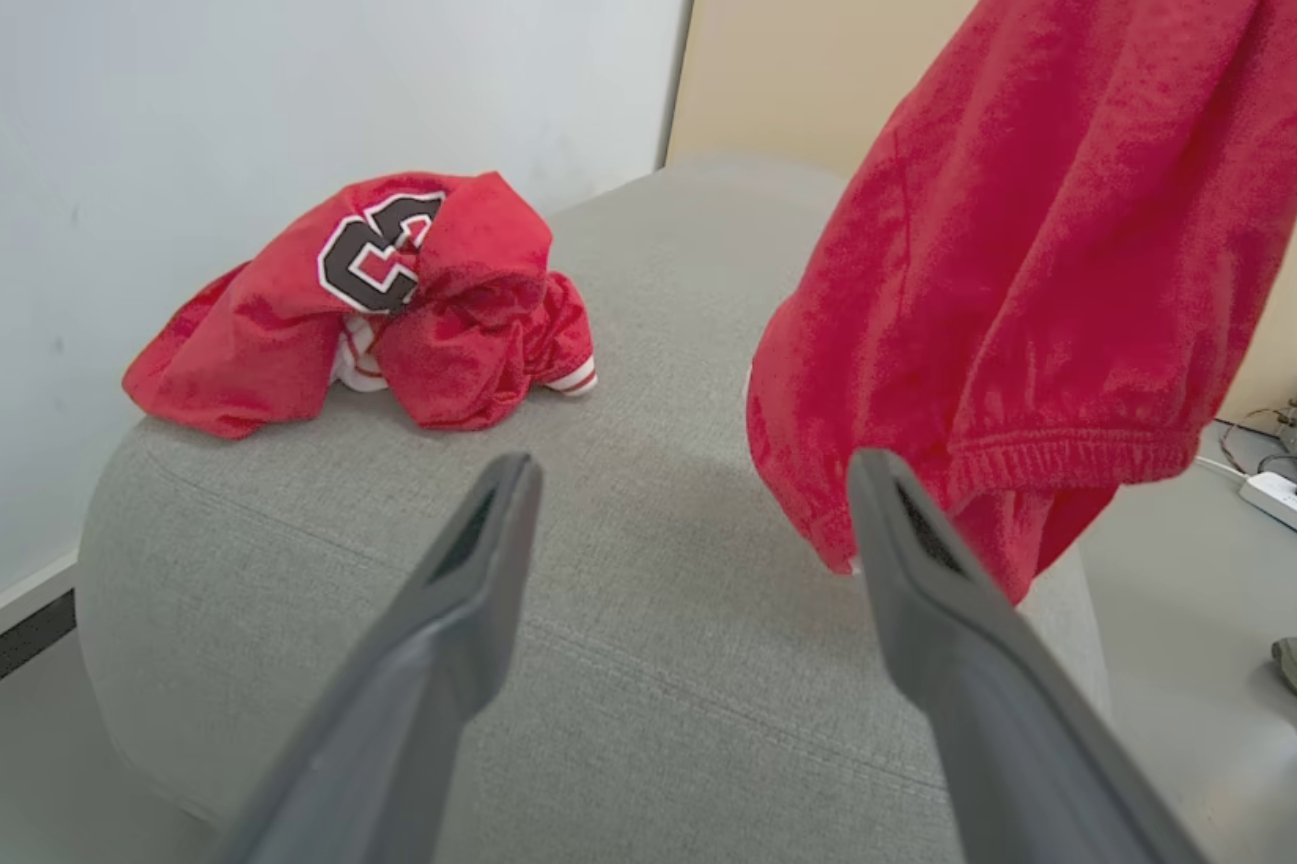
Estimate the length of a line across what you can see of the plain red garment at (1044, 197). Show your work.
Physical size ≈ 12.0 cm
Endpoints: (894, 111), (1258, 321)
Apparent size = √((1258 − 894)² + (321 − 111)²) = 420 px
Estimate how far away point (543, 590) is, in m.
0.35
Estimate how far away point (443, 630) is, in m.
0.08
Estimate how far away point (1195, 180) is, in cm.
18.7
